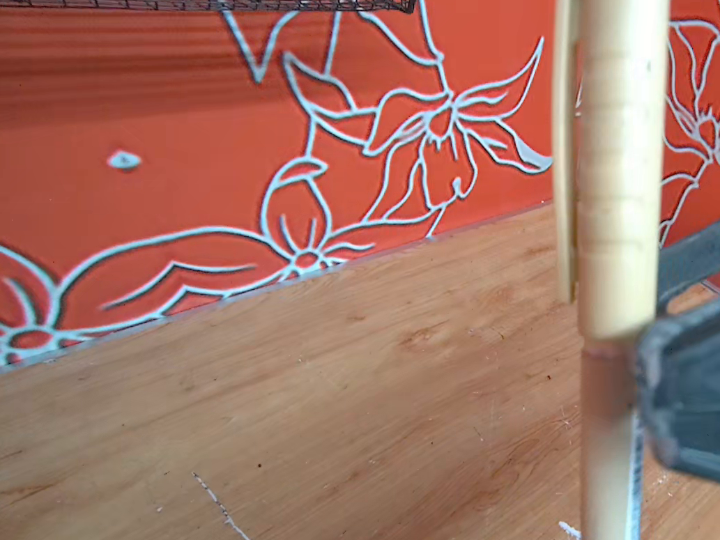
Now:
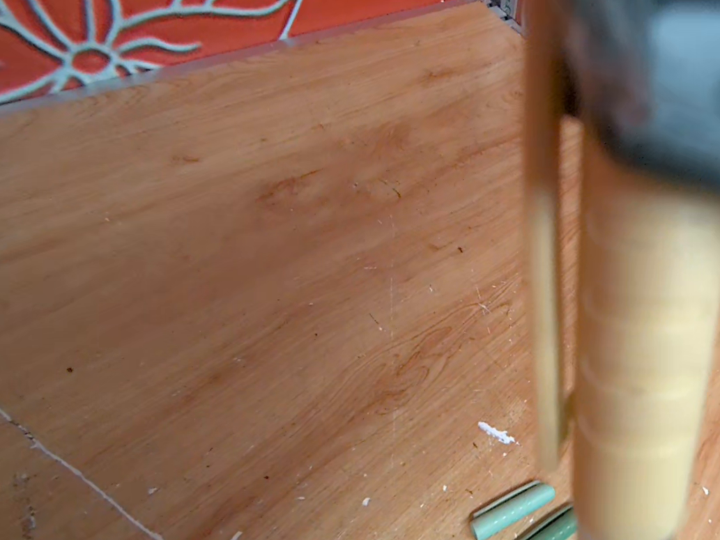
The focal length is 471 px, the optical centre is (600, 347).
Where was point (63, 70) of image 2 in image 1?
[289, 266]
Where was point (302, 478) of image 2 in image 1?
out of view
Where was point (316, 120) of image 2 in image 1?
[445, 288]
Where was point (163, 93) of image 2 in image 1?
[347, 276]
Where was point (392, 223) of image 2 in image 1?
[496, 358]
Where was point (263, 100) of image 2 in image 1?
[411, 276]
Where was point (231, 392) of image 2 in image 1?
[364, 486]
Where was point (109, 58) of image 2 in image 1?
[317, 257]
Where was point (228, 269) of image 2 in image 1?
[374, 393]
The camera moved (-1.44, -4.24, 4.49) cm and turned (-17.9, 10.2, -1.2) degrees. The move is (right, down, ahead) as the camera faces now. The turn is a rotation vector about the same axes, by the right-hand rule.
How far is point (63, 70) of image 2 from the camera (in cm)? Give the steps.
Same point in image 1: (289, 266)
Lens distortion: small, but non-square pixels can throw off triangulation
Estimated depth: about 38.1 cm
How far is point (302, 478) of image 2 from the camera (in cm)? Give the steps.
Same point in image 1: out of view, so can't triangulate
Estimated depth: about 29.1 cm
